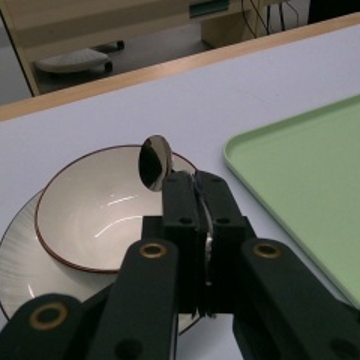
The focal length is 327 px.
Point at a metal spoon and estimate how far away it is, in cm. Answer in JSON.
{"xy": [155, 161], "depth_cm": 18.8}
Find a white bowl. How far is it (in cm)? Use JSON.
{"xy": [95, 215], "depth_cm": 26.1}
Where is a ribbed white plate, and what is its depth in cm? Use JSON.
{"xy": [15, 266], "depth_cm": 24.2}
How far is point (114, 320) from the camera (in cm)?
5.4
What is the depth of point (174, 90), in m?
0.47
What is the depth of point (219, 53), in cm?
59.2
